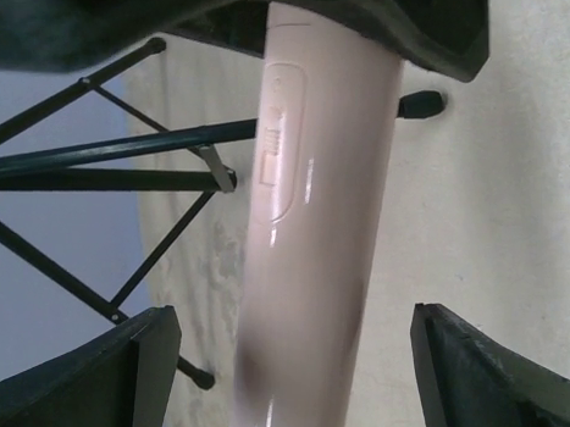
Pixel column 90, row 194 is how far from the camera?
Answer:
70.8 cm
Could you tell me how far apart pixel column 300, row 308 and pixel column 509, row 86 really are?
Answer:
25.2 cm
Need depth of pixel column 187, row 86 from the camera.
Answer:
60.1 cm
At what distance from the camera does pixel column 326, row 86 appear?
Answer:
11.8 cm
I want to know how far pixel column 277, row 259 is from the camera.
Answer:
12.6 cm
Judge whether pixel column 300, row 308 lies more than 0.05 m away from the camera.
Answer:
yep
